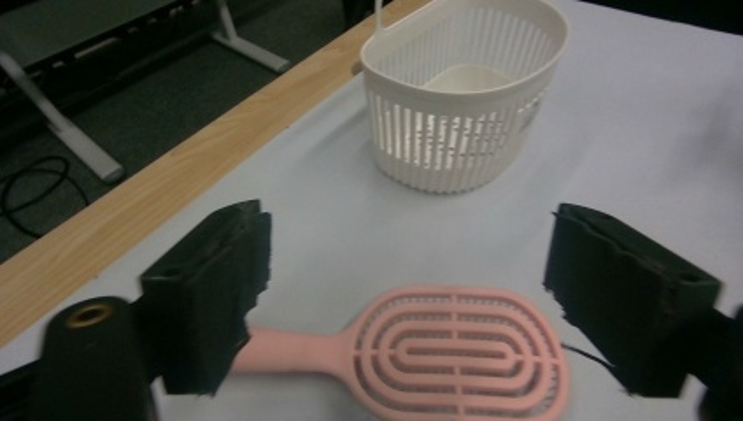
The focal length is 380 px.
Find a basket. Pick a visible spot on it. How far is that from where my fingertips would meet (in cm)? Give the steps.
Where the fingertips would meet: at (404, 236), depth ≈ 11.4 cm
Basket: at (459, 64), depth ≈ 35.9 cm
Ahead = object depth − fingertip depth = 35.9 − 11.4 = 24.5 cm
Right of the fingertips ≈ 7.4 cm
Down from the fingertips ≈ -14.6 cm
Straight-line distance = √(ahead² + right² + down²) = √(24.5² + 7.4² + (-14.6)²) = 29.5 cm
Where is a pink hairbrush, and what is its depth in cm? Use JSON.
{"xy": [447, 353], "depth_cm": 20.2}
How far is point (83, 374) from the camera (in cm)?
5.1
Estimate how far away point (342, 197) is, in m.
0.312
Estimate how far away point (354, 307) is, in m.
0.253
